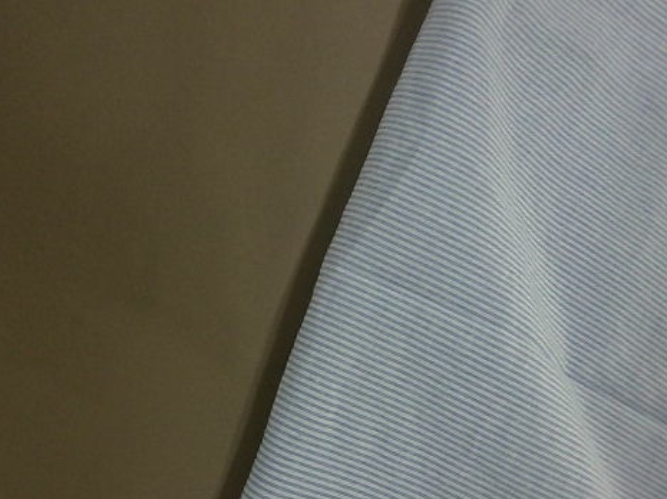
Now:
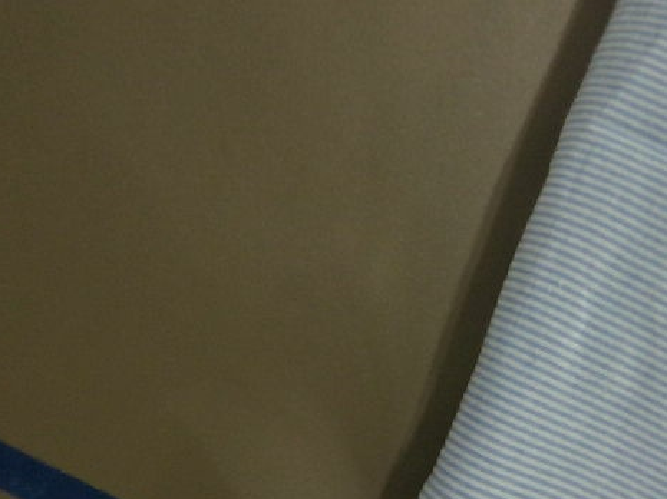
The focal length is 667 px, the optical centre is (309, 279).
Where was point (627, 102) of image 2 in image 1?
[361, 251]
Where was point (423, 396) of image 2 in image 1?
[223, 464]
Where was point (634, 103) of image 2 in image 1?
[364, 254]
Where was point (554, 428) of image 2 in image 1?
[317, 481]
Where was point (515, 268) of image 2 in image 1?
[288, 368]
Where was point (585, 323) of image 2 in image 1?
[336, 406]
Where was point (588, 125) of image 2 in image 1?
[336, 266]
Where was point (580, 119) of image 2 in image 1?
[331, 261]
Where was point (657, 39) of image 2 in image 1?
[380, 207]
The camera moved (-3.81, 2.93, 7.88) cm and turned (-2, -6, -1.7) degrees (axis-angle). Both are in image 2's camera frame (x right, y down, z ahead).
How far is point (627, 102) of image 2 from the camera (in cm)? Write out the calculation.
Same point in image 1: (361, 251)
Lens distortion: small
Corrected for the turn = (361, 251) rotated by (2, 6, 1.7) degrees = (433, 230)
Shift in x = 433 - 627 = -194 px
Pixels from centre = 433 - 309 = 124 px
Depth = (focal length × move right - pixels from centre × move ahead) / shift = (667 × (-3.81) - 124 × 7.88) / (-194) = (-2541.27 - 977.12) / (-194) = -3518.39 / (-194) = 18.1 cm
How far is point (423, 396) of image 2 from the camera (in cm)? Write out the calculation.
Same point in image 1: (223, 464)
Lens distortion: small
Corrected for the turn = (223, 464) rotated by (2, 6, 1.7) degrees = (289, 436)
Shift in x = 289 - 423 = -134 px
Pixels from centre = 289 - 309 = -20 px
Depth = (focal length × move right - pixels from centre × move ahead) / shift = (667 × (-3.81) - (-20) × 7.88) / (-134) = (-2541.27 - (-157.6)) / (-134) = -2383.67 / (-134) = 17.8 cm
